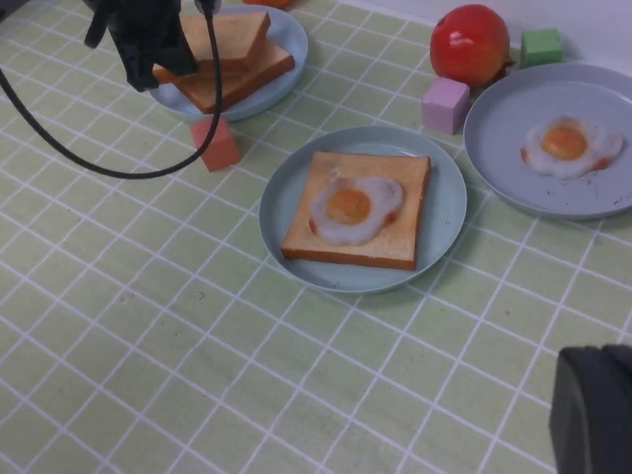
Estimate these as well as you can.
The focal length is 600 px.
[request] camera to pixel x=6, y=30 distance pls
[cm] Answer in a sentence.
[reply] The estimated depth of pixel x=6, y=30 from the camera is 85.1 cm.
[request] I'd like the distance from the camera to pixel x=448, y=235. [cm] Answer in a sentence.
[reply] Relative to the camera, pixel x=448, y=235 sits at a depth of 50.9 cm.
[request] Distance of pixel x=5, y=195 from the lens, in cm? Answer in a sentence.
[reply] The range from the camera to pixel x=5, y=195 is 65.4 cm.
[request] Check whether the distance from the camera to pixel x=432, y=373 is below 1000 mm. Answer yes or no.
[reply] Yes
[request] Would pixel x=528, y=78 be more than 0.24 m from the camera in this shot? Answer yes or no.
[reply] Yes
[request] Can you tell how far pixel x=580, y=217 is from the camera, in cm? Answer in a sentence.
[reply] Pixel x=580, y=217 lies at roughly 48.5 cm from the camera.
